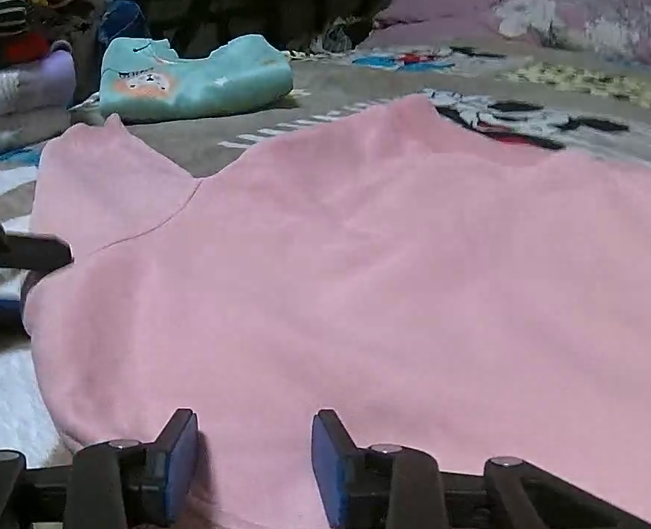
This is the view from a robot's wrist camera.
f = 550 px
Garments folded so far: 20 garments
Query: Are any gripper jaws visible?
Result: Yes, dark gripper jaws are visible along the bottom edge.
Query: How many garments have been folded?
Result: 20 garments have been folded so far.
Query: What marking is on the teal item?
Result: The teal item has a small cartoon face printed on it.
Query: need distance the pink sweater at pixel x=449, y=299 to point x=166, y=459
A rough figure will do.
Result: Approximately 138 mm.
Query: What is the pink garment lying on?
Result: The pink garment is lying on a grey sheet with printed cartoon designs.
